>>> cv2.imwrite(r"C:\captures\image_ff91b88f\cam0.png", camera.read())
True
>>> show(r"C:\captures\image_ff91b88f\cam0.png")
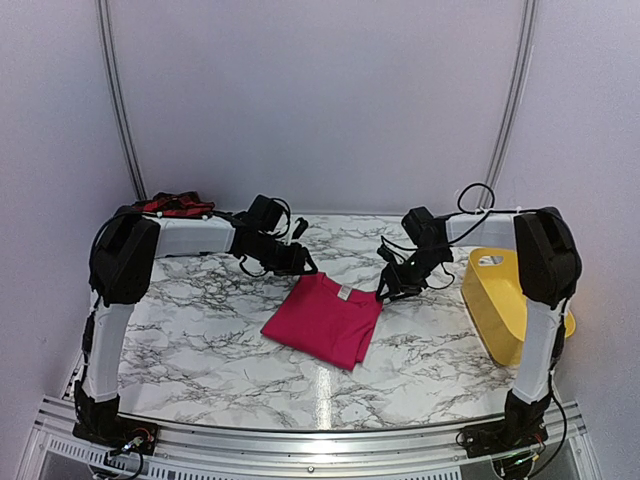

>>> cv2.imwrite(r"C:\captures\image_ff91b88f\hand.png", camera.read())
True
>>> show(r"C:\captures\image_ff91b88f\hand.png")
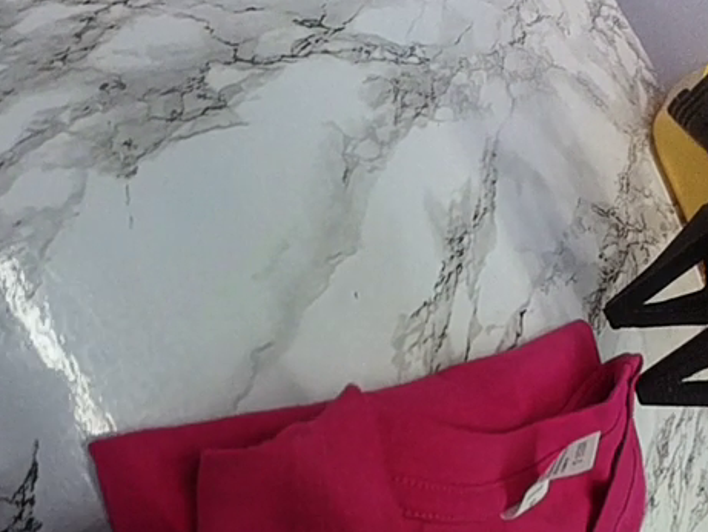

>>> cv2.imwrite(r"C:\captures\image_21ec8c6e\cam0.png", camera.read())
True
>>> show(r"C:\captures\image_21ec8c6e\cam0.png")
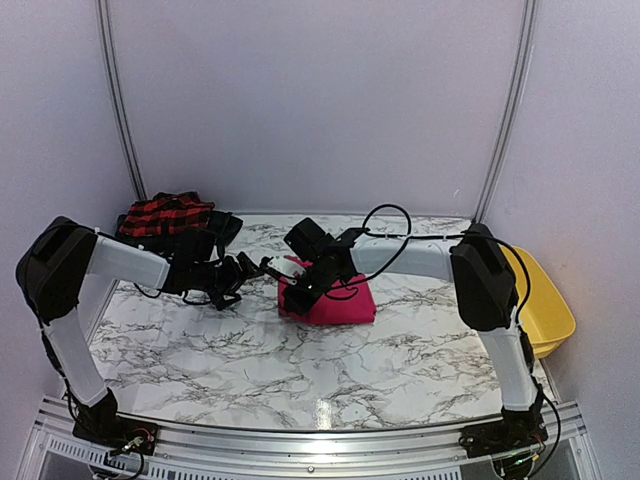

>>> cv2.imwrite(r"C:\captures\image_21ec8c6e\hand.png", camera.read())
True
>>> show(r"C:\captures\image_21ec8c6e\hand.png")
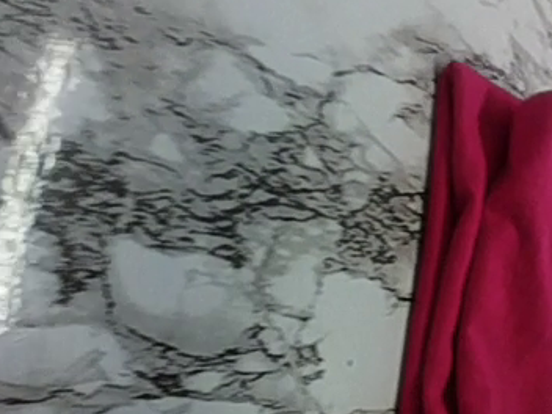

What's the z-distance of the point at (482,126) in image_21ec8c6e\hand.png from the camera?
0.171 m
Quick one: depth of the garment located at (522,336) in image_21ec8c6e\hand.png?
0.165 m
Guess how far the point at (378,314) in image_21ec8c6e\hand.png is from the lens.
0.156 m
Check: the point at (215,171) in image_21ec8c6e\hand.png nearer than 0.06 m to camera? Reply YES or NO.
NO
